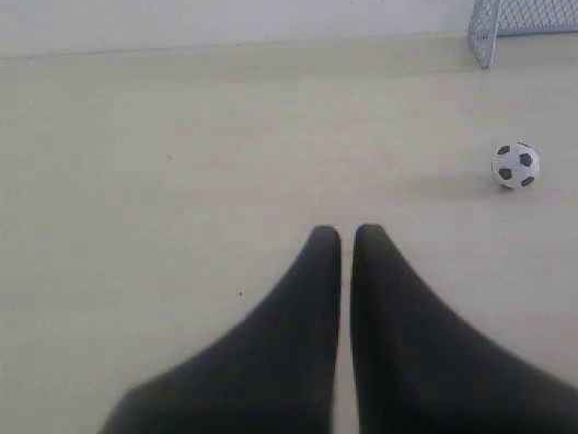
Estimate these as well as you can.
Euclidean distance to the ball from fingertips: 30.5 centimeters
